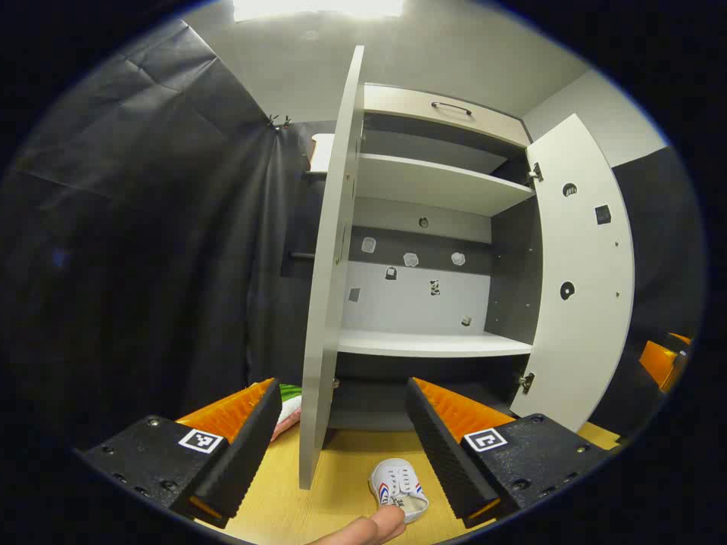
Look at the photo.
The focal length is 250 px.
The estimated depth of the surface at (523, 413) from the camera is 36.8 centimeters.
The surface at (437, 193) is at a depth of 64.2 centimeters.
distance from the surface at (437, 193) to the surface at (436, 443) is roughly 68.4 centimeters
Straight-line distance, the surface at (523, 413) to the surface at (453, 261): 55.2 centimeters.
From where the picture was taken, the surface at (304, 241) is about 92.7 centimeters away.
